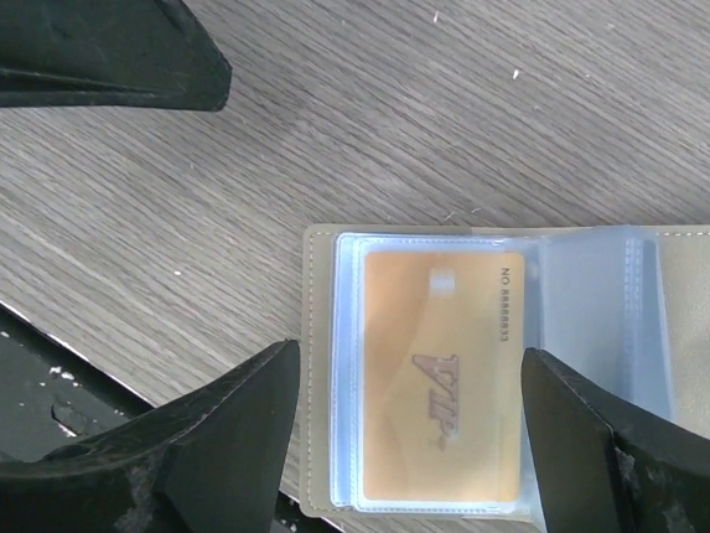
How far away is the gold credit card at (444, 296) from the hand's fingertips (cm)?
3.8
